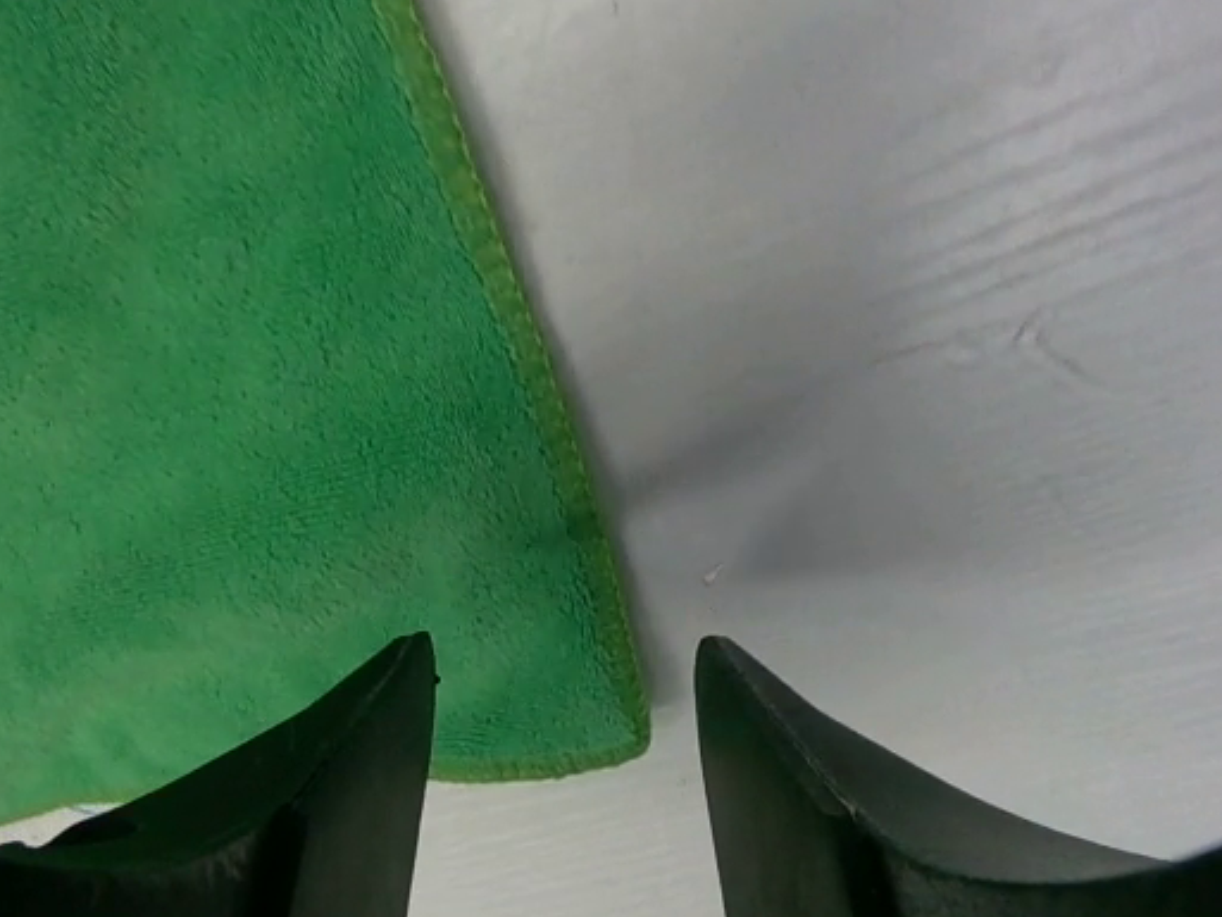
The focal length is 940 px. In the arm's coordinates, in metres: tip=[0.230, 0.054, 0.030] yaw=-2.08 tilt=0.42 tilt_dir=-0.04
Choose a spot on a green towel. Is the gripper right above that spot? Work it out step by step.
Green towel: pixel (179, 406)
Where the gripper would land: (587, 591)
Gap right in the picture ≈ -0.072 m
Gap up in the picture ≈ 0.031 m
Picture right, in the arm's axes = (cos(yaw), sin(yaw)) = (cos(-2.08), sin(-2.08)) = (-0.487, -0.873)
Picture up, in the arm's axes = (-sin(yaw), cos(yaw)) = (0.873, -0.487)
Move = gap right * picture right + gap up * picture up = -0.072 * (-0.487, -0.873) + 0.031 * (0.873, -0.487) = (0.062, 0.048) m
Target = tip + move = (0.230, 0.054) + (0.062, 0.048) = (0.292, 0.102) m
Distance to move = sqrt(0.062^2 + 0.048^2) = 0.078 m
Lined up (within 0.02 m)? 0.078 >= 0.02, so no
